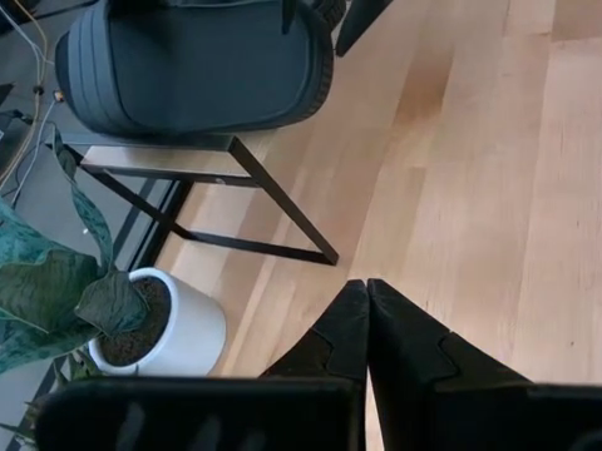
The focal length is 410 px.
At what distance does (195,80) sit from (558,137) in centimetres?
30.9

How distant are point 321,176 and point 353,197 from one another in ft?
0.167

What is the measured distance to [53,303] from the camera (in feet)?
0.779

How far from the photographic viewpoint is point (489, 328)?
11.76 inches

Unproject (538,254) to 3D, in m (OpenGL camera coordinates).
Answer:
(0.187, -0.023, -0.309)

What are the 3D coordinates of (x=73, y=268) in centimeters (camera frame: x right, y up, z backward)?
(-14.3, -2.7, -26.1)

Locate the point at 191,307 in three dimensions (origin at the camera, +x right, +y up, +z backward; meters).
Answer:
(-0.097, -0.073, -0.363)

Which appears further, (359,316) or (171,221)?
(171,221)

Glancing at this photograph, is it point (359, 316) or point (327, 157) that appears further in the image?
point (327, 157)

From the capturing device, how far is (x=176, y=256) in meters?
0.478

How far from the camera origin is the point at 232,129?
26.4 centimetres

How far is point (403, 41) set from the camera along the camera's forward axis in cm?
49.4

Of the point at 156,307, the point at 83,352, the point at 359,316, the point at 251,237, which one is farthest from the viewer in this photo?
the point at 251,237

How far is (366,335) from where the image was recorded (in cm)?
7.5

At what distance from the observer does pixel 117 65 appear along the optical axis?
0.962 feet

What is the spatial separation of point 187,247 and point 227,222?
5.6 centimetres

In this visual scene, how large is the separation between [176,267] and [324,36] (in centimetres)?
31.4

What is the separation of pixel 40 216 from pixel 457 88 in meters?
2.242

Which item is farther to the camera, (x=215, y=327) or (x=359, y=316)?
(x=215, y=327)

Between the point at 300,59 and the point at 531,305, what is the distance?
9.47 inches

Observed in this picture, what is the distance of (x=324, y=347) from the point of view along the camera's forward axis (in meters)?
0.068

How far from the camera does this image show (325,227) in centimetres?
40.9

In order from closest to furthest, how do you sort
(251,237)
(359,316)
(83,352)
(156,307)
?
1. (359,316)
2. (83,352)
3. (156,307)
4. (251,237)
